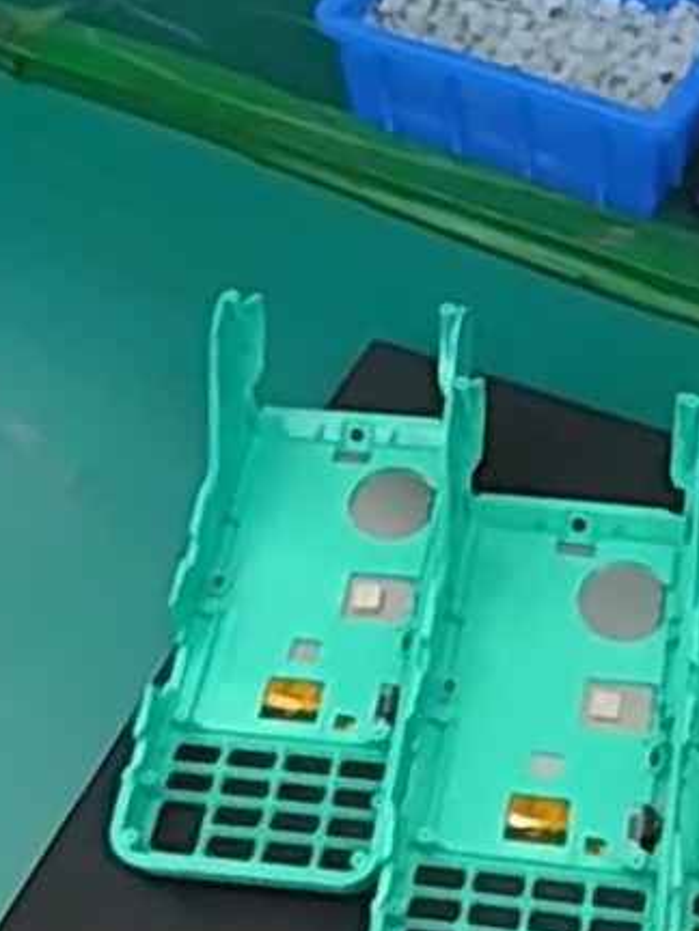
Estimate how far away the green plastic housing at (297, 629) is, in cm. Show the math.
Edges: (256, 295), (139, 871)
Actual span: about 16.9 cm
Span in pixels = sqrt((256 - 139)^2 + (871 - 295)^2) = 588 px
Focal length: about 1520 px
Distance = focal length * actual span / span in pixels = 1520 * 16.9 / 588 = 43.7 cm
